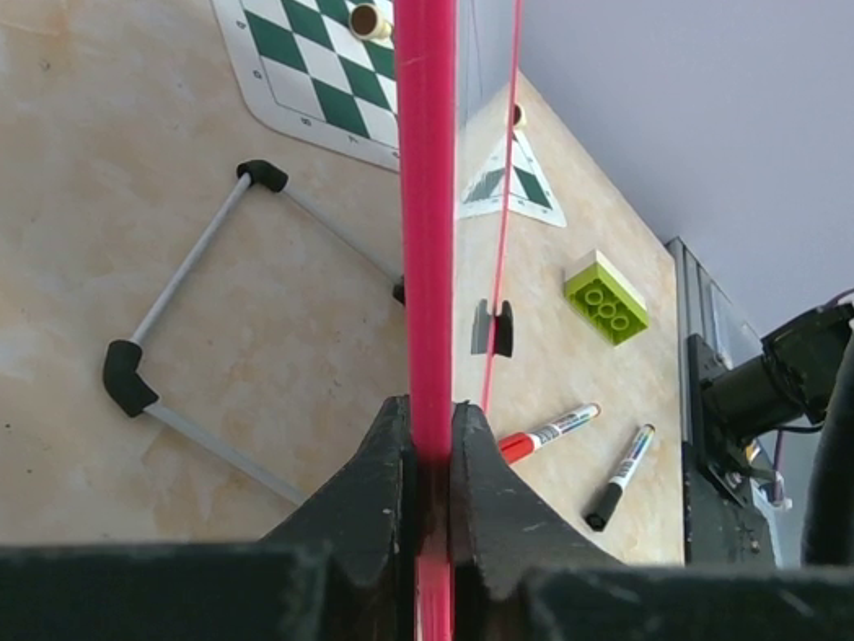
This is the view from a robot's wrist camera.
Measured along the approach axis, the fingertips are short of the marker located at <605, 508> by one hundred two millimetres.
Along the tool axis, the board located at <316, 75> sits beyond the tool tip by three hundred fifteen millimetres.
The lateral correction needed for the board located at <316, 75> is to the left.
